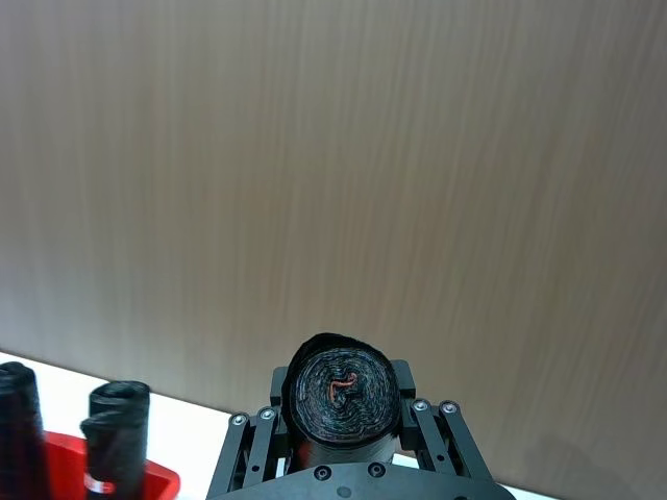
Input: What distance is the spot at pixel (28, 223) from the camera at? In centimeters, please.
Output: 52.7cm
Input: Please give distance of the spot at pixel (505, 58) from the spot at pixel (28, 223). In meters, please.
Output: 0.587m
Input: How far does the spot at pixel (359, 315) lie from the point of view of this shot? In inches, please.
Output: 18.3in
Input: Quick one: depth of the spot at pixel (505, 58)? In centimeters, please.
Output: 35.6cm
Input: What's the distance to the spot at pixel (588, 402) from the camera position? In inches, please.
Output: 17.2in
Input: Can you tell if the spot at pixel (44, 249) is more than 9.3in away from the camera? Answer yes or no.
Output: Yes
